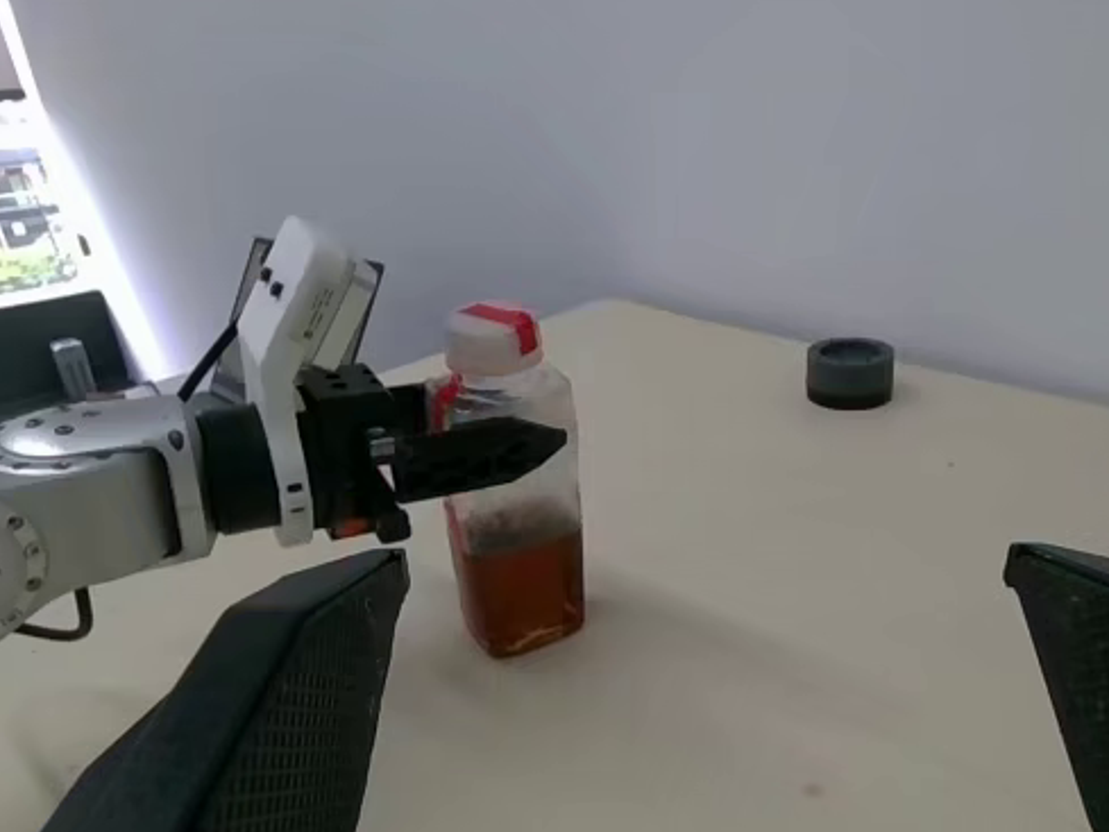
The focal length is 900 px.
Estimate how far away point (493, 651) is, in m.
0.40
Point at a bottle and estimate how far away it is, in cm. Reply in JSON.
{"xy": [511, 531], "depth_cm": 37.0}
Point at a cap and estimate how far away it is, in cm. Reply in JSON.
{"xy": [490, 334], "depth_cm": 33.7}
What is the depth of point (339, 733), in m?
0.08
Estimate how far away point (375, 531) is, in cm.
35.8
